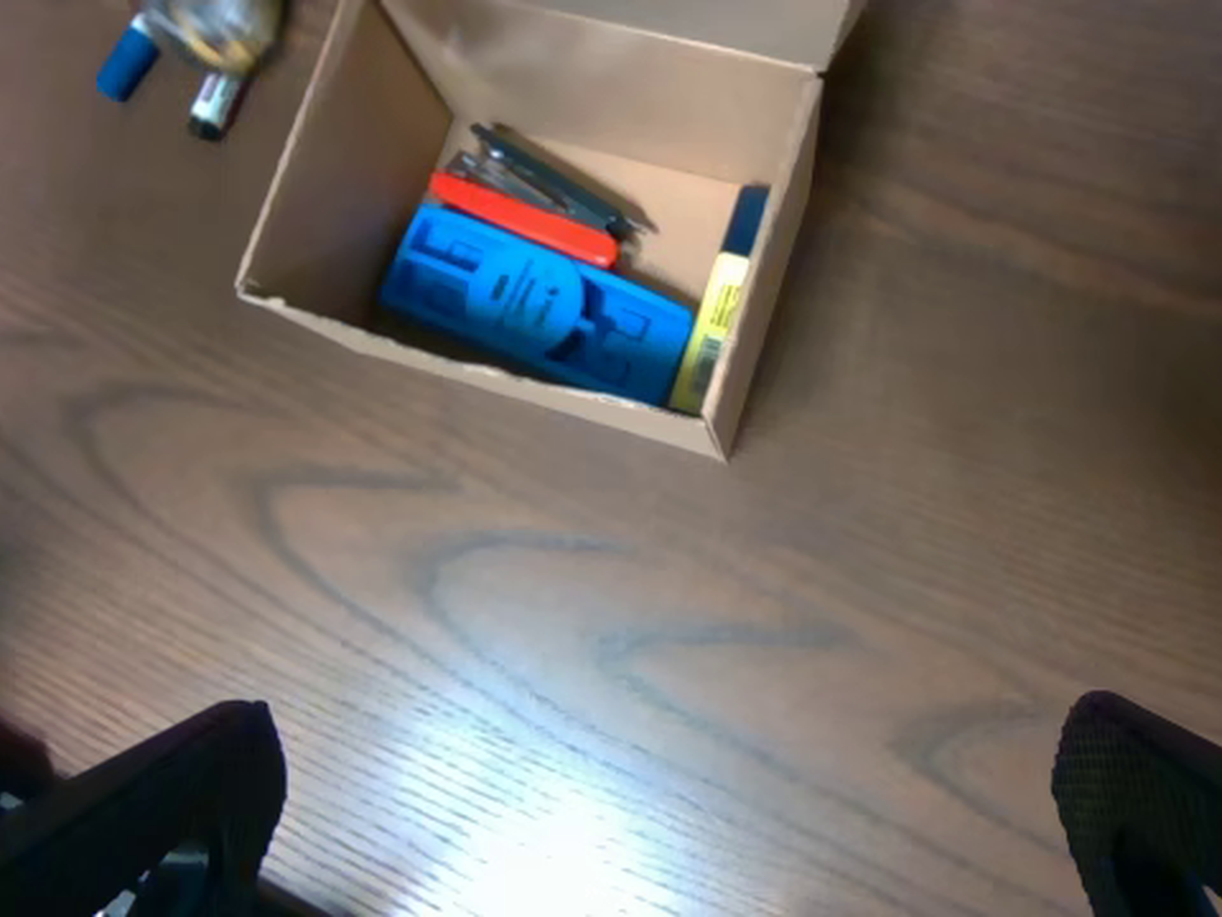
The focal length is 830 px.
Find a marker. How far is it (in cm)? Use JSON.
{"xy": [222, 87], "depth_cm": 42.7}
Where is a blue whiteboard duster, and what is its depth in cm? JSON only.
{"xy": [482, 284], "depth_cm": 37.5}
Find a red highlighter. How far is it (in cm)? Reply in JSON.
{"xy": [510, 215], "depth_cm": 38.2}
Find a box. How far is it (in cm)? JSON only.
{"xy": [658, 90], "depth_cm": 33.9}
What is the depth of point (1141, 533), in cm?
35.2
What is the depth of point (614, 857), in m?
0.361
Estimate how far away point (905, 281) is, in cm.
38.1
